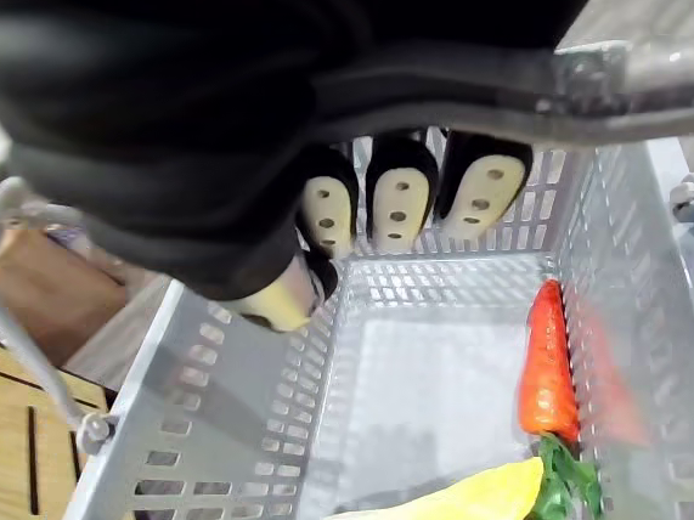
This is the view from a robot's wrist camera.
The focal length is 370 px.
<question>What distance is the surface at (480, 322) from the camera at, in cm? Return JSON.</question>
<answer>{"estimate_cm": 32.9}</answer>
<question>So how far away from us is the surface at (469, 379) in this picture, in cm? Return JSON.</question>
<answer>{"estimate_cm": 30.8}</answer>
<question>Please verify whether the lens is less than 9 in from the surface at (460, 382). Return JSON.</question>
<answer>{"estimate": false}</answer>
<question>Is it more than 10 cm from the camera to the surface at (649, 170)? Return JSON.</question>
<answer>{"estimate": true}</answer>
